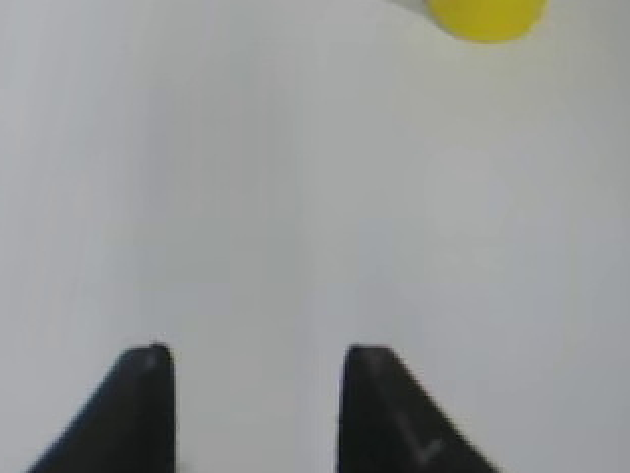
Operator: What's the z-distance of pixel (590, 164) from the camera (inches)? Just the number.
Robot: 14.5
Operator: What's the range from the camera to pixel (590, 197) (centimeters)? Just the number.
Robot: 35.9
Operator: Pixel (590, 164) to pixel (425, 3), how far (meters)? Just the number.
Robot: 0.107
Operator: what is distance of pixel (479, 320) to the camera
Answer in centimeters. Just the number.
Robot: 32.8
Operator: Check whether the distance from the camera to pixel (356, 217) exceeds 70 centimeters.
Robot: No
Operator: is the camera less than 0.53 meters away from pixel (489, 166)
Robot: Yes
